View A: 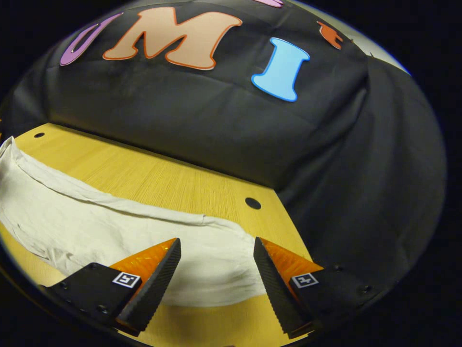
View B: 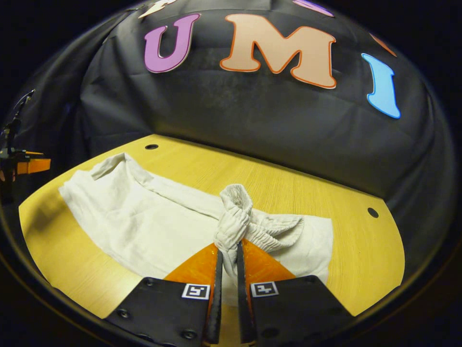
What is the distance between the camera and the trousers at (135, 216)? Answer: 9.4 inches
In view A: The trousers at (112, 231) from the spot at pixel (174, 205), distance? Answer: 6.0 inches
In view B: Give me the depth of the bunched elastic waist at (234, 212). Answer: 6.1 inches
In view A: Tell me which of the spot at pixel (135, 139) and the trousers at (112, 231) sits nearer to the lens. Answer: the trousers at (112, 231)
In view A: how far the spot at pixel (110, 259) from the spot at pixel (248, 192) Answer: 17.6 inches
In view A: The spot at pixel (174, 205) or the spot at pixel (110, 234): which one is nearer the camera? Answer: the spot at pixel (110, 234)
